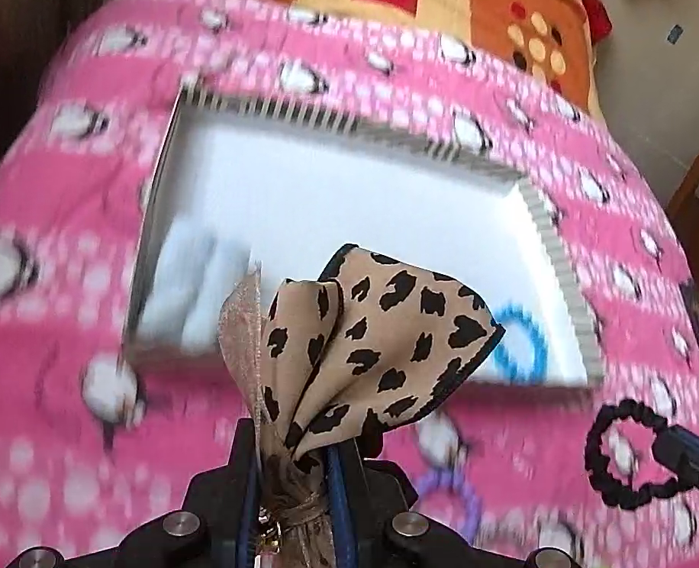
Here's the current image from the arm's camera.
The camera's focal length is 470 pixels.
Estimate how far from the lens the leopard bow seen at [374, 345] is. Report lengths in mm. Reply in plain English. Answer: The leopard bow seen at [374, 345] sits 109mm from the camera.
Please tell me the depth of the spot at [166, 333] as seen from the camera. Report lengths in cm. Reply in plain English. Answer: Looking through the camera, the spot at [166, 333] is about 21.3cm away.
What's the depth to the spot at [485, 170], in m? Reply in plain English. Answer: The camera sees the spot at [485, 170] at a depth of 0.433m.
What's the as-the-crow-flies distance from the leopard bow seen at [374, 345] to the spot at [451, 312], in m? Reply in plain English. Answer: The spot at [451, 312] lies at a distance from the leopard bow seen at [374, 345] of about 0.020m.
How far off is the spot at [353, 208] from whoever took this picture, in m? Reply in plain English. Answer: The spot at [353, 208] lies at roughly 0.359m from the camera.
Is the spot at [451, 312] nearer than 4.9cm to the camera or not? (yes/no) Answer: no
